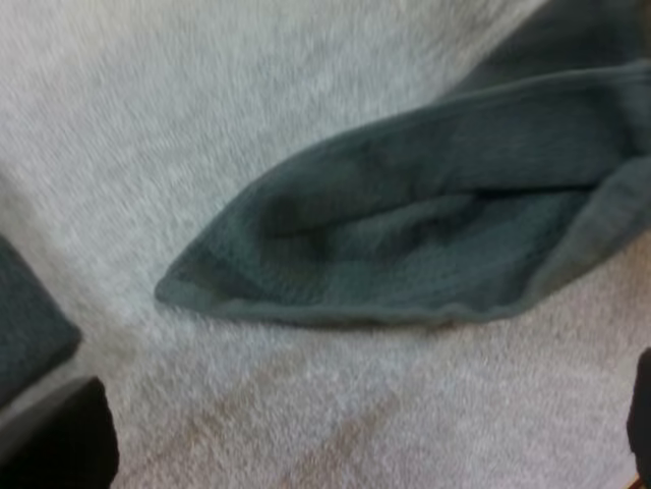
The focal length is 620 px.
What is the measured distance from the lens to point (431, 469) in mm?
264

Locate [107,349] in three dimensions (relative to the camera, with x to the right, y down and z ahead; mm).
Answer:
(-99, 40, 268)

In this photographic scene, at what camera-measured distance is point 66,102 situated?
0.967 ft

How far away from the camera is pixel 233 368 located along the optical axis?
263mm

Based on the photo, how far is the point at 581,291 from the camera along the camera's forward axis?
27.7 cm

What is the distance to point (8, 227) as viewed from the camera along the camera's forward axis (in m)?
0.28

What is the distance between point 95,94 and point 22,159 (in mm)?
45

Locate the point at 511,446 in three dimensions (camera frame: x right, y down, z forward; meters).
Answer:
(0.074, 0.082, 0.269)

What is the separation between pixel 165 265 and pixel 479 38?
19.2cm

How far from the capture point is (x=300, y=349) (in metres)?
0.26

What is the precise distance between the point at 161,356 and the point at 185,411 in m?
0.03

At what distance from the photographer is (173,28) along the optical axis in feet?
1.01

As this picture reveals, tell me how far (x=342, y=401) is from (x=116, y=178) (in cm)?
14.4

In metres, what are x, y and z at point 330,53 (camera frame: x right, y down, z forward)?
(-0.004, -0.100, 0.309)

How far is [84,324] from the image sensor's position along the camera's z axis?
0.27m

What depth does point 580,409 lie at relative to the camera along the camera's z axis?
27.5 cm

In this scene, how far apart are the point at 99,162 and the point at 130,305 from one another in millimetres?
69

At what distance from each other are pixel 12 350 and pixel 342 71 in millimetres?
194
